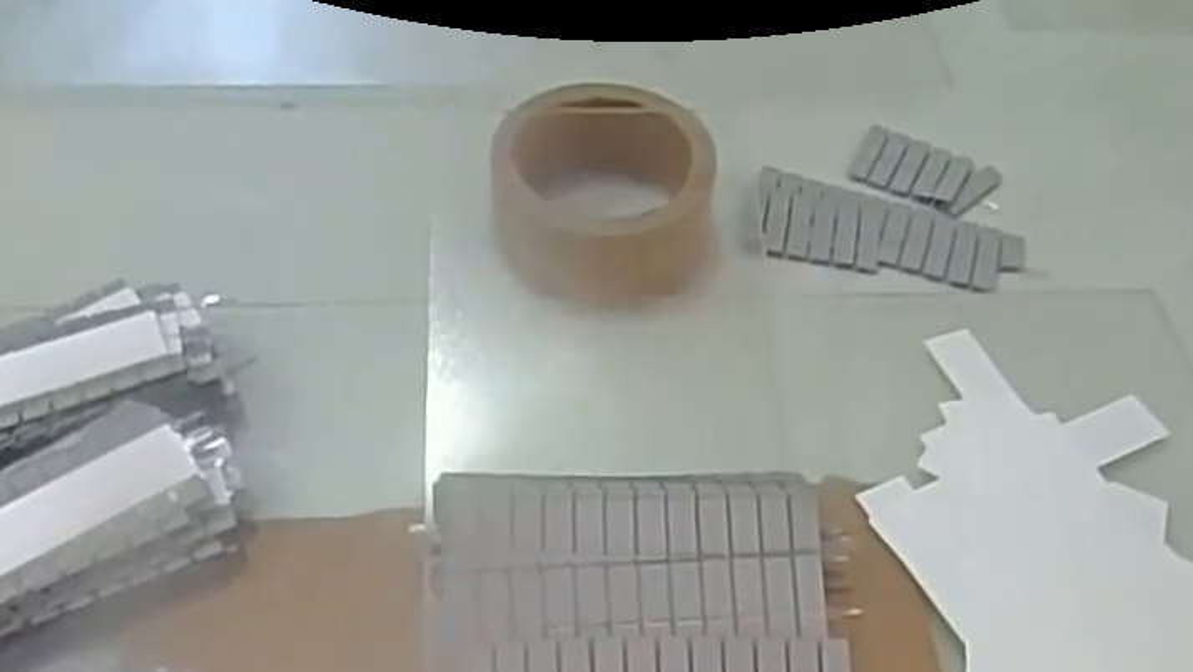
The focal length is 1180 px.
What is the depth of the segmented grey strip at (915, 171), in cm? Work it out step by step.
Opposite edges: (855, 149), (986, 196)
Real size ≈ 6.7 cm
Apparent size = √((986 - 855)² + (196 - 149)²) = 139 px
Distance from the camera = focal length · real size / apparent size = 1180 · 6.7 / 139 = 56.9 cm
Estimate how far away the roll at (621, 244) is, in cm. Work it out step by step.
Opposite edges: (490, 183), (714, 183)
Real size ≈ 9.7 cm
Apparent size = 714 - 490 = 224 px
Distance from the camera = focal length · real size / apparent size = 1180 · 9.7 / 224 = 51.1 cm
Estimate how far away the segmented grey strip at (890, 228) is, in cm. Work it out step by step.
Opposite edges: (757, 198), (1022, 267)
Real size ≈ 12.6 cm
Apparent size = √((1022 - 757)² + (267 - 198)²) = 274 px
Distance from the camera = focal length · real size / apparent size = 1180 · 12.6 / 274 = 54.3 cm
